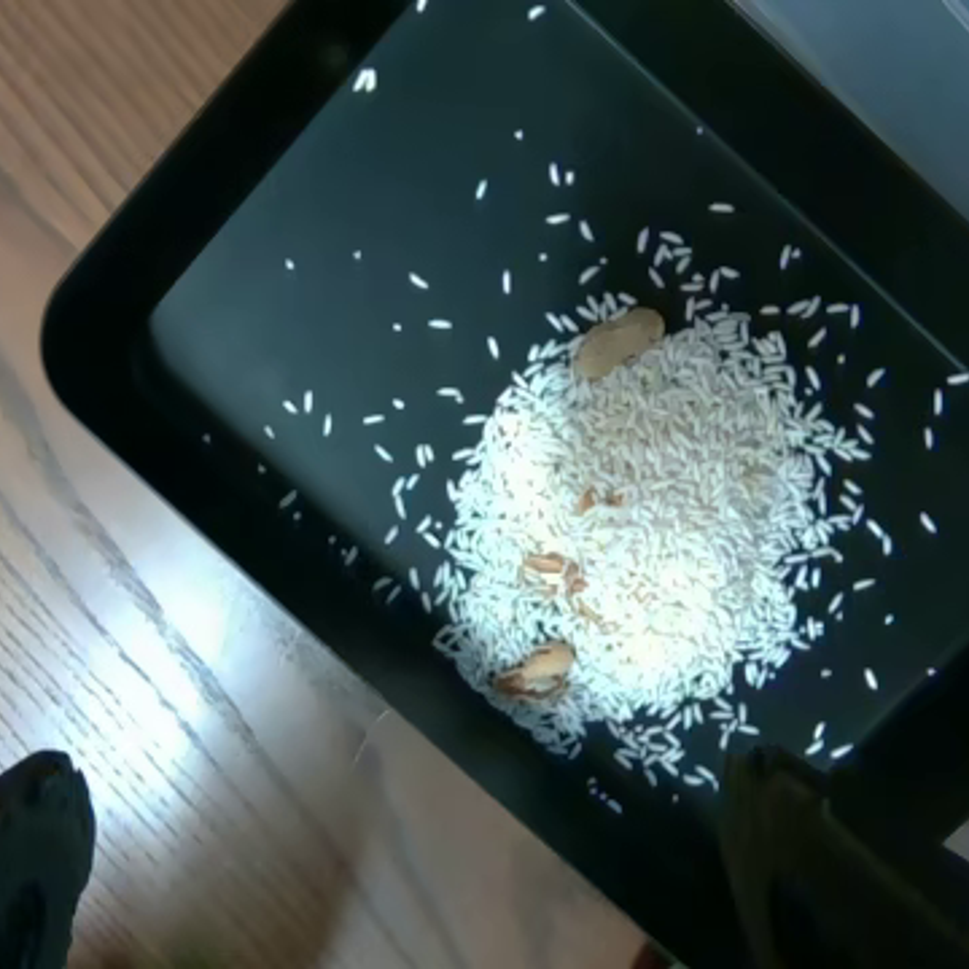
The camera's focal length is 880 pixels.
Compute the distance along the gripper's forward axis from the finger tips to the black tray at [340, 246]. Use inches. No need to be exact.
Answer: 8
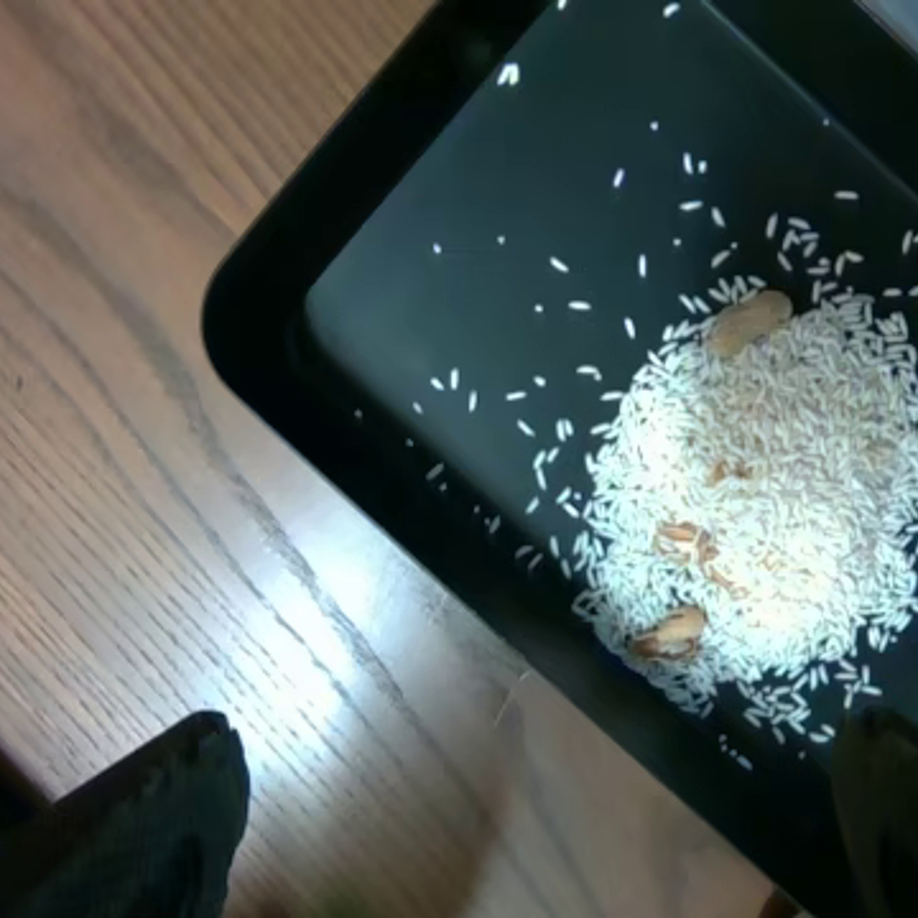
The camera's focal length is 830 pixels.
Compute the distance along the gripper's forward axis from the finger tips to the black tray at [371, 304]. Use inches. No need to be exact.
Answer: 7
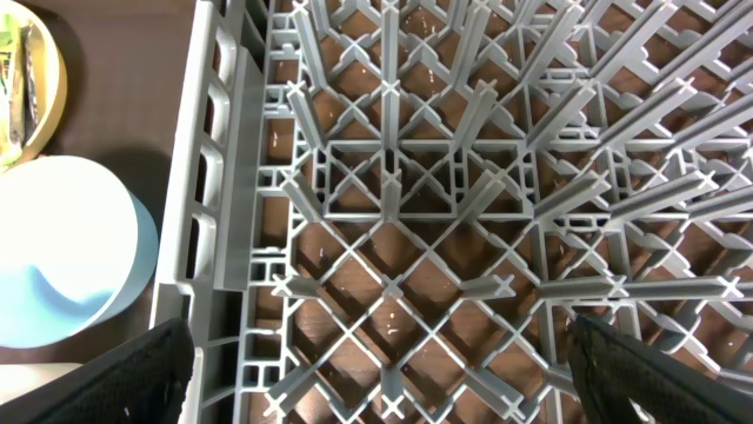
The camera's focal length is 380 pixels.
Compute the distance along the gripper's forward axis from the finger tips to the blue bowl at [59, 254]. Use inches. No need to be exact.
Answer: 7
